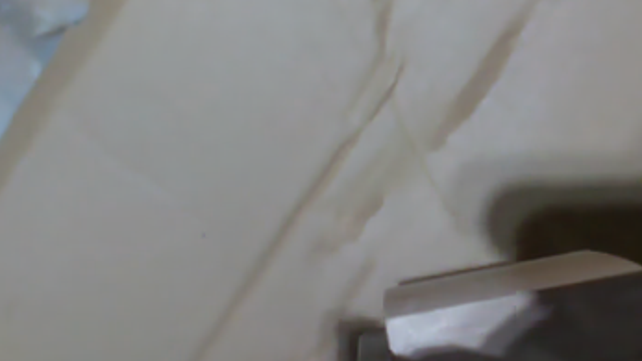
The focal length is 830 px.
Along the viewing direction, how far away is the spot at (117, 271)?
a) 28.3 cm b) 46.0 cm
a)
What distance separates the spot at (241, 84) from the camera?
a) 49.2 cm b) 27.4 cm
b)
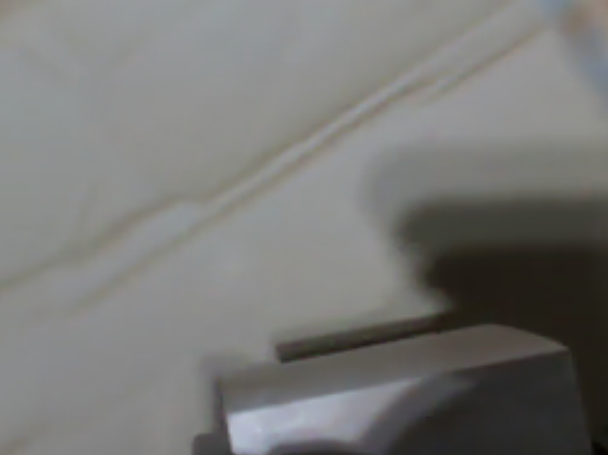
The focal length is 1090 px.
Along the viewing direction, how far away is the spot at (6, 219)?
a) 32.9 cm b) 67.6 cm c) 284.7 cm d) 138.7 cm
a)
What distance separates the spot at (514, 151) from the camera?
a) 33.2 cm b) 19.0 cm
a)
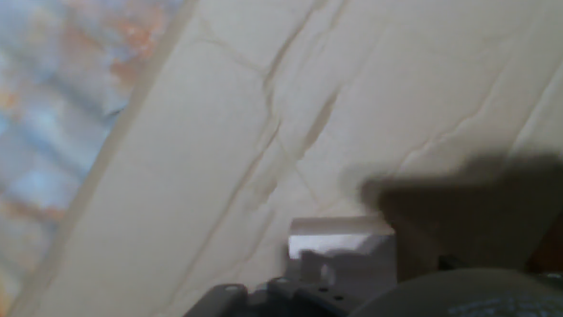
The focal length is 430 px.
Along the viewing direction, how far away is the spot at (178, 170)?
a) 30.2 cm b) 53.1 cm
a)
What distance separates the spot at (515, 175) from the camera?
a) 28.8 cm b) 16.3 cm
a)
